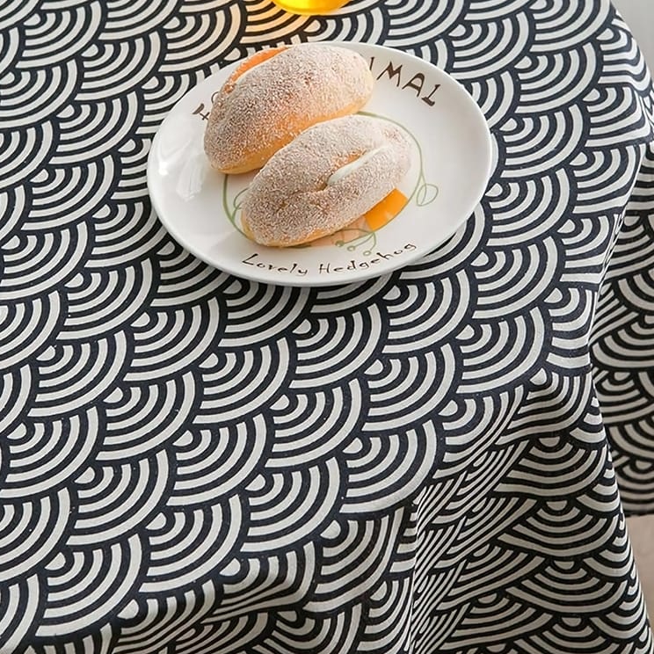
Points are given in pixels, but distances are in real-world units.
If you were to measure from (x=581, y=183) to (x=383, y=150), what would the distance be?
0.48 ft

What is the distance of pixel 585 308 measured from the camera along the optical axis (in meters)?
0.78

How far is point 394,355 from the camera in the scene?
0.77m

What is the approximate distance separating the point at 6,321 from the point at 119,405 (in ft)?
0.38

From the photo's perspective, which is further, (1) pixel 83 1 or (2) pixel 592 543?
(1) pixel 83 1

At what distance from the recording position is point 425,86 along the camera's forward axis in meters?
0.92

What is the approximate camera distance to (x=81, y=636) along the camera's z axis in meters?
0.67

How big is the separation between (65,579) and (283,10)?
21.3 inches

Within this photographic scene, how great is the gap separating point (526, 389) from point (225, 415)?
19cm

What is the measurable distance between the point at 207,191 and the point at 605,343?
0.35 metres

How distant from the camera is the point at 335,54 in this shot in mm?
881

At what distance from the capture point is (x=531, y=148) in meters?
0.88

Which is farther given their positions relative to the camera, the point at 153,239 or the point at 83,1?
the point at 83,1

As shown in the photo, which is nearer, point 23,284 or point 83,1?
point 23,284

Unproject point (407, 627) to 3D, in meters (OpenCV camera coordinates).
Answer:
(0.05, 0.20, 0.78)

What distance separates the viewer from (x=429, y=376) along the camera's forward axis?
0.76 metres

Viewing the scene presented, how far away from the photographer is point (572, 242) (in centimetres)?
81

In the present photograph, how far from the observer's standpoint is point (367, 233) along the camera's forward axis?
0.84 m

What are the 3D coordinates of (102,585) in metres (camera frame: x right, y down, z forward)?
(-0.13, 0.15, 0.69)

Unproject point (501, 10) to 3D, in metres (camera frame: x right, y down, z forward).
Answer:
(0.14, -0.26, 0.98)

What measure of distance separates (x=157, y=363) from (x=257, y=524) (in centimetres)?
14
